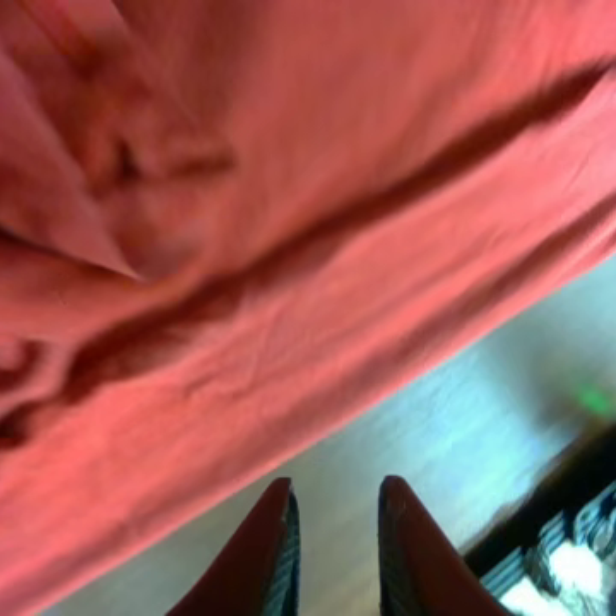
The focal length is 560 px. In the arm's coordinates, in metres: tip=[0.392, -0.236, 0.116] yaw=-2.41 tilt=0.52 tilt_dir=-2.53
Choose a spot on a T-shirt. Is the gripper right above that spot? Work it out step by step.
T-shirt: at (137, 257)
Spot straight below the gripper: (161, 251)
Error right in the picture ≈ -0.008 m
Error up in the picture ≈ 0.000 m
Picture right, in the arm's axes = (cos(yaw), sin(yaw)) = (cos(-2.41), sin(-2.41)) = (-0.744, -0.668)
Picture up, in the arm's axes = (-sin(yaw), cos(yaw)) = (0.668, -0.744)
Move = error right × picture right + error up × picture up = -0.008 × (-0.744, -0.668) + 0.000 × (0.668, -0.744) = (0.006, 0.005) m
New position = tip + move = (0.392, -0.236) + (0.006, 0.005) = (0.398, -0.231) m
Length of the move = √(0.006² + 0.005²) = 0.008 m
Lined up (within 0.02 m)? 0.008 < 0.02, so yes
